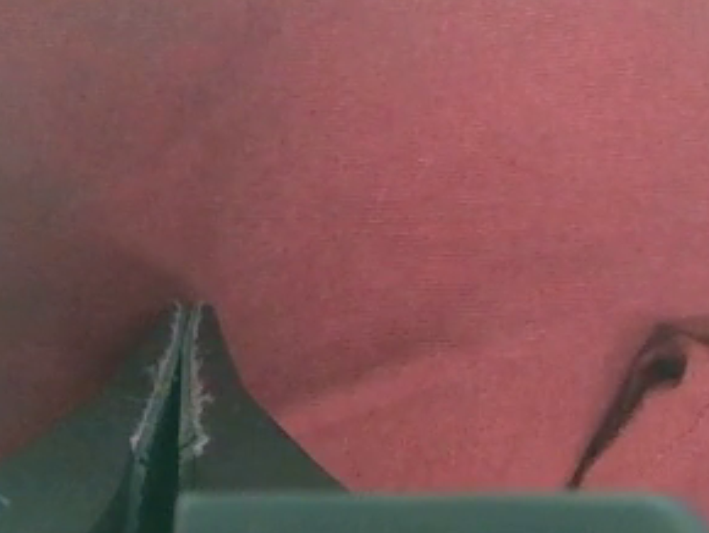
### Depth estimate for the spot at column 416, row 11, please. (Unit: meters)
Roughly 0.144 meters from the viewpoint.

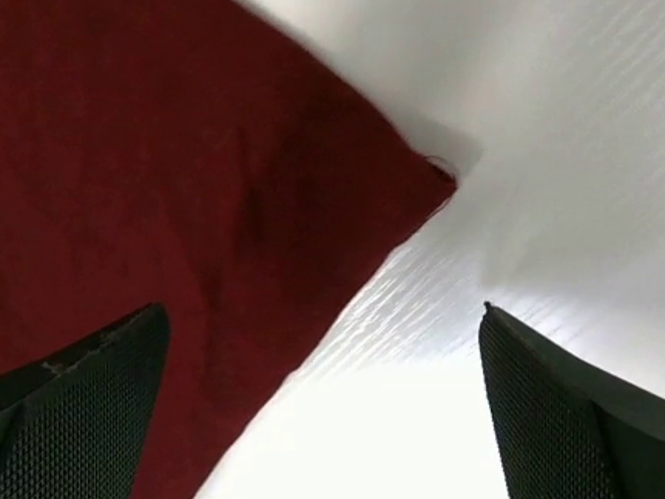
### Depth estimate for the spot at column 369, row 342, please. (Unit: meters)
Roughly 0.175 meters from the viewpoint.

